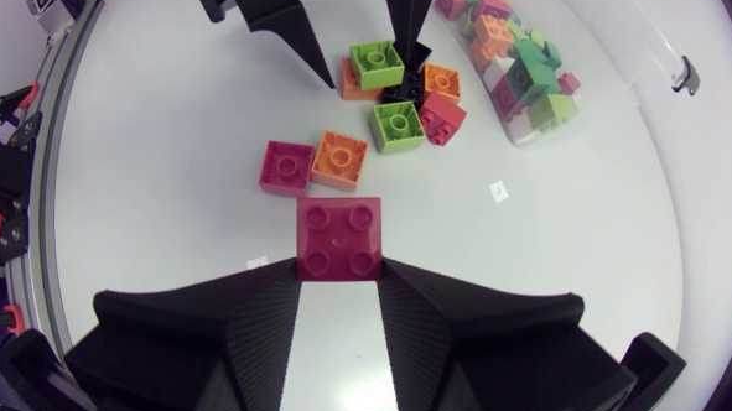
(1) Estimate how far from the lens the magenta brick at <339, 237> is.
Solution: 3.9 in
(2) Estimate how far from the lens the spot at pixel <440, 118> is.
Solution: 7.6 in
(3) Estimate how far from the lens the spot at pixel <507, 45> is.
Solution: 7.5 in
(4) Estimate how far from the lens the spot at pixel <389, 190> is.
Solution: 8.1 in
